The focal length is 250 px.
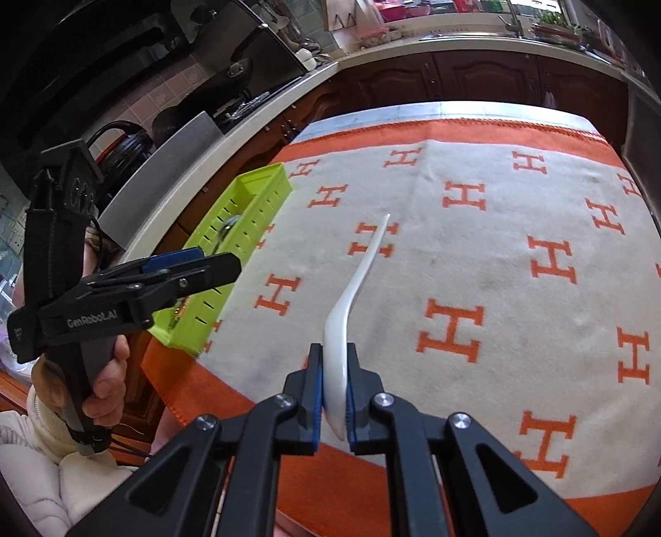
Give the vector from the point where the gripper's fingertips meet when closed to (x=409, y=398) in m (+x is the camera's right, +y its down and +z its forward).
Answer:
(0.052, 0.041, 0.025)

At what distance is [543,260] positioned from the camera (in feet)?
0.512

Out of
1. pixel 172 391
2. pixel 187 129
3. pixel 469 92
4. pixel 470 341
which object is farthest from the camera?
pixel 469 92

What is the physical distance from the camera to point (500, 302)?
0.159 m

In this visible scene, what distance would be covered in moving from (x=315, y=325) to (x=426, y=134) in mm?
320

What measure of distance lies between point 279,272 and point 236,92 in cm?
73.5

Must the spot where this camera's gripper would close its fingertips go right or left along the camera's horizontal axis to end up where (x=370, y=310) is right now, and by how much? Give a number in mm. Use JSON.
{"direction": "right", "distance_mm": 31}

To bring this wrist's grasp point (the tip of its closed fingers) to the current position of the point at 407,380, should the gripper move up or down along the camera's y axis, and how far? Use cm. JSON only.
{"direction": "down", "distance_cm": 3.0}

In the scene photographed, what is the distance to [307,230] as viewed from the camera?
29.8cm

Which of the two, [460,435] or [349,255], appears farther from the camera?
[349,255]

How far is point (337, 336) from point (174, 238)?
0.460 meters

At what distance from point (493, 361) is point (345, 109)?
3.144 ft

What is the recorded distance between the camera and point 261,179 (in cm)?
38.7

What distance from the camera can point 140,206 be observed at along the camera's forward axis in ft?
1.235

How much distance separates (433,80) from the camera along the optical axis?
596 mm

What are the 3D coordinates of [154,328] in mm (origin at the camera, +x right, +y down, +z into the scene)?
(-245, 61, 283)

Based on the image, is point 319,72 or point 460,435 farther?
point 319,72

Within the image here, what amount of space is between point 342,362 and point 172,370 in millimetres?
283

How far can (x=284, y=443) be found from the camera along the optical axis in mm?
66

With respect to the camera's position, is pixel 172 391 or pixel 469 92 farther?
pixel 469 92

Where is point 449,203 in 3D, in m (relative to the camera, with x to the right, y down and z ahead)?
(0.121, -0.083, 0.230)

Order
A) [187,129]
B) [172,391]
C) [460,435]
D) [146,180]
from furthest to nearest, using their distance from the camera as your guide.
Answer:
[187,129]
[146,180]
[172,391]
[460,435]

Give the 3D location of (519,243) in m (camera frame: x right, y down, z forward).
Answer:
(0.164, -0.036, 0.174)

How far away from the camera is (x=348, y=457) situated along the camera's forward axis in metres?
0.146

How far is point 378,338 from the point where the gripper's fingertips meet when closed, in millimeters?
69

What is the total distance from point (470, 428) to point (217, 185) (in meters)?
0.573

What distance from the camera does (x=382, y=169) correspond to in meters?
0.307
